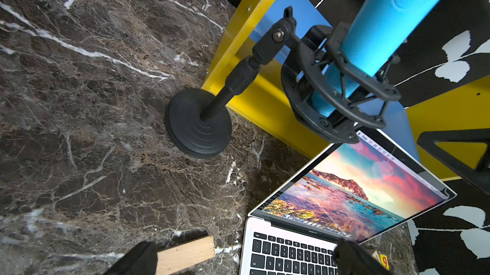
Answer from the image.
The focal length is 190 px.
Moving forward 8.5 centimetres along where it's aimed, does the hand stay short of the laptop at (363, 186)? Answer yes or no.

yes

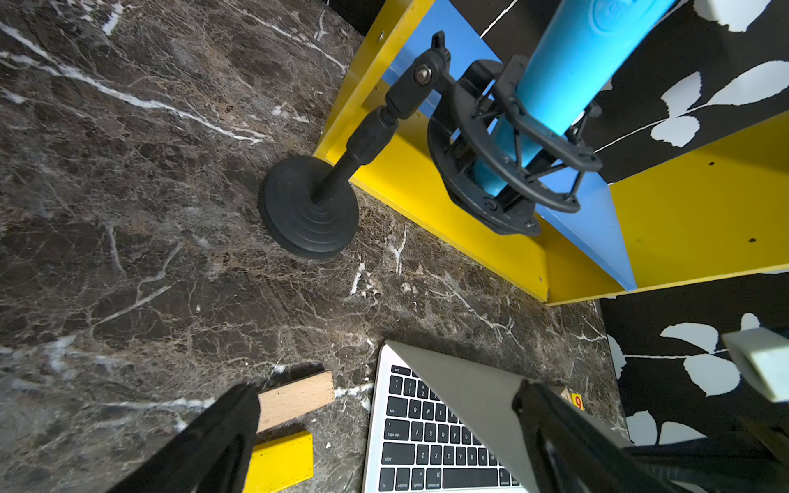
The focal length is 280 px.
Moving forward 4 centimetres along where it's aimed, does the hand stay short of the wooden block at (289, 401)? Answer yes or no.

yes

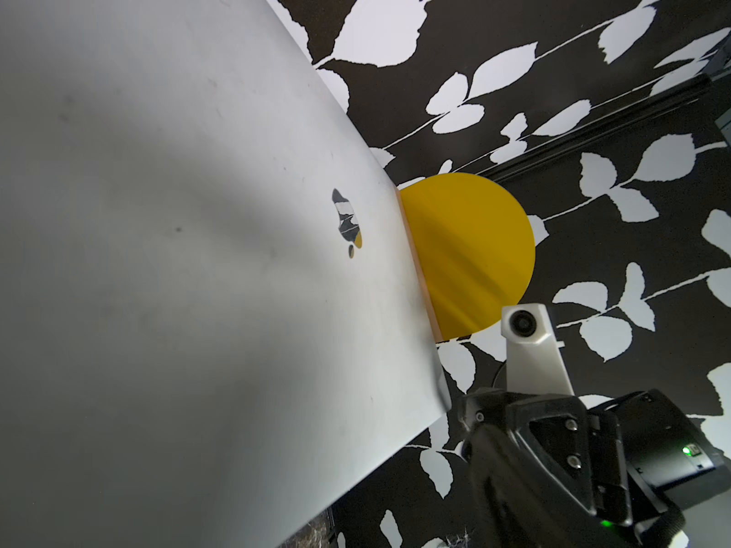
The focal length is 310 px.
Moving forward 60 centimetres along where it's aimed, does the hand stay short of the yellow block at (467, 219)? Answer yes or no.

no

